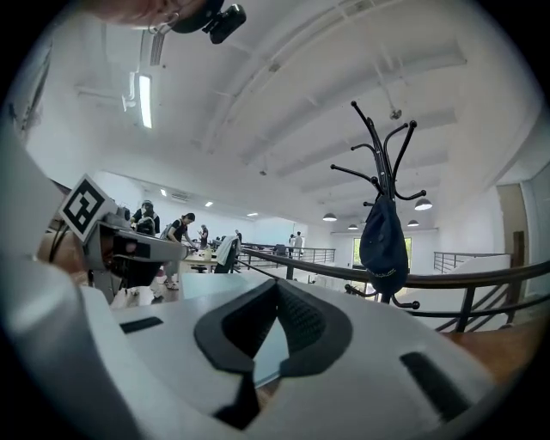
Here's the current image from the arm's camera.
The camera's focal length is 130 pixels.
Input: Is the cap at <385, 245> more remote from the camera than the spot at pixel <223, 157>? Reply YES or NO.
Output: NO
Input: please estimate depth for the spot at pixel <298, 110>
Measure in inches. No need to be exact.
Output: About 85 in.
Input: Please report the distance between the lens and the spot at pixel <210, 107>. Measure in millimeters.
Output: Roughly 2103 mm.
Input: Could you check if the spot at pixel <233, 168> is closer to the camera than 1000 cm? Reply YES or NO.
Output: YES
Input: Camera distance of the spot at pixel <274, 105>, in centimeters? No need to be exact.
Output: Looks like 210 cm.
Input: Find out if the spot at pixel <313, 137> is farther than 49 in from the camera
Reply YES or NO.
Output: YES
